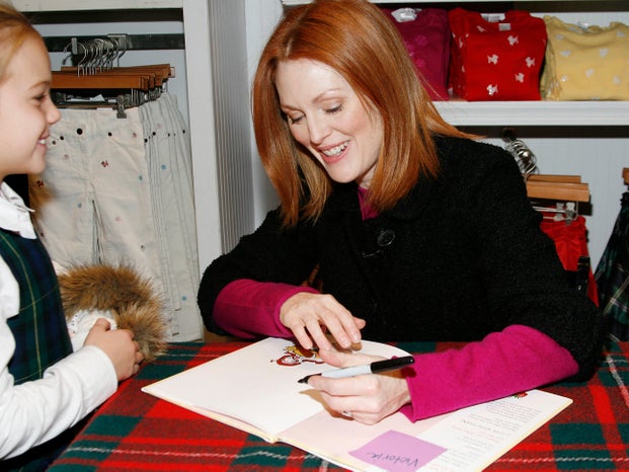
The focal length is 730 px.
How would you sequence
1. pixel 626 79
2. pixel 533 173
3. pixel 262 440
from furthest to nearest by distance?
1. pixel 533 173
2. pixel 626 79
3. pixel 262 440

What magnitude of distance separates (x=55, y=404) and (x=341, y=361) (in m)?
0.40

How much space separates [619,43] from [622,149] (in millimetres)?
628

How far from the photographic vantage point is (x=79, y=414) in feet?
3.38

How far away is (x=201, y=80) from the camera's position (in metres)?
2.21

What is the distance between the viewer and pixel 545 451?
0.90 m

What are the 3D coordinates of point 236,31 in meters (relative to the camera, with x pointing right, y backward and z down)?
(-0.28, -2.63, -0.74)

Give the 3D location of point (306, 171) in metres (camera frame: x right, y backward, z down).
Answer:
(-0.02, -1.61, -0.14)

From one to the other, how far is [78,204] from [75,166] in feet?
0.42

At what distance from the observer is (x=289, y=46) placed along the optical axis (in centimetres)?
136

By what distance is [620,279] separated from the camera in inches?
93.5

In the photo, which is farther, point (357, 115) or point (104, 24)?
point (104, 24)

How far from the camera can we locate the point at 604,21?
278 cm

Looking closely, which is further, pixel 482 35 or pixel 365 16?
pixel 482 35

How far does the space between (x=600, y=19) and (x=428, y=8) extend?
2.37 ft

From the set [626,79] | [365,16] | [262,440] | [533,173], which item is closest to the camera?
[262,440]

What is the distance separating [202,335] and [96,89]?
100 cm

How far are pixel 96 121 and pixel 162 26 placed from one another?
71 centimetres

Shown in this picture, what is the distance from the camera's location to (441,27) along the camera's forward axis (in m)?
2.46

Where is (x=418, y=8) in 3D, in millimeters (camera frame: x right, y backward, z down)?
(370, -2610, -808)

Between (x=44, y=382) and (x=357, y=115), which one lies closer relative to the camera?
(x=44, y=382)

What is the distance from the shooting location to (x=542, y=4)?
279 cm

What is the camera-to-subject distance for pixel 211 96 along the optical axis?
7.27ft
